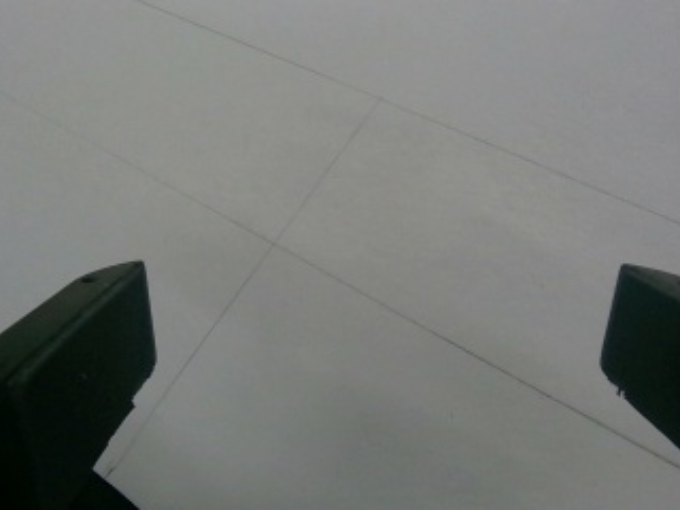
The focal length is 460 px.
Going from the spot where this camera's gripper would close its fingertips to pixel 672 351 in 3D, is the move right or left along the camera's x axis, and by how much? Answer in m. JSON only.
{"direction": "right", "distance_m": 0.049}

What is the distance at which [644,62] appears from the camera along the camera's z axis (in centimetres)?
23.0

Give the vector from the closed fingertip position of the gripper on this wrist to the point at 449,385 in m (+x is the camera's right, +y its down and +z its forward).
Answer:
(0.033, 0.040, 0.058)

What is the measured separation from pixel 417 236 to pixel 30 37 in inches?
10.05

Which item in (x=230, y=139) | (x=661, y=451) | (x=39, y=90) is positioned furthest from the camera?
(x=39, y=90)

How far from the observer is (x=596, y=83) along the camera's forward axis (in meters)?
0.226

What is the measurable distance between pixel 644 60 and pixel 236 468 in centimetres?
26.4

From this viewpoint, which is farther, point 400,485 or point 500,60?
point 500,60

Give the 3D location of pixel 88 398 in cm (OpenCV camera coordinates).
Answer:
(-3.8, 2.1, 6.8)

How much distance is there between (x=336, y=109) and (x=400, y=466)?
0.163 metres

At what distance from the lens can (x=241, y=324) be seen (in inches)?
7.31

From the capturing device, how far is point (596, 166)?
206 mm

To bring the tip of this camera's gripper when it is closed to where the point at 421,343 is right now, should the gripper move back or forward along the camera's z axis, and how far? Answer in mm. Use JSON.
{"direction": "forward", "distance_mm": 66}

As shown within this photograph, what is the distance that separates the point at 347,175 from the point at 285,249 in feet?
0.149

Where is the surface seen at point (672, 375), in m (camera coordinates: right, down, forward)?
(0.056, 0.020, 0.078)

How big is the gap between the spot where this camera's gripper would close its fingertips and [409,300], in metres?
0.076

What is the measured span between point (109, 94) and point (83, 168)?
47 millimetres

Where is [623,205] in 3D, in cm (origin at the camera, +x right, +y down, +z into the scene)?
(12.1, -2.1, 19.7)

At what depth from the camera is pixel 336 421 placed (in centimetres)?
16.8

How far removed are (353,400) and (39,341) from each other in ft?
0.414

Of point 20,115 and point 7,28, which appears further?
point 7,28

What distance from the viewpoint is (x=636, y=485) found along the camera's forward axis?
0.154 m

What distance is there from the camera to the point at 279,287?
0.627 ft

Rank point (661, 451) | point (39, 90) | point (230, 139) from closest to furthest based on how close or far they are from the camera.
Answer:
point (661, 451) < point (230, 139) < point (39, 90)

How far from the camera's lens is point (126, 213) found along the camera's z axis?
0.693ft

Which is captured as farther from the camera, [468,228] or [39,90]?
[39,90]

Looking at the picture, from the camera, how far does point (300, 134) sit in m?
0.223
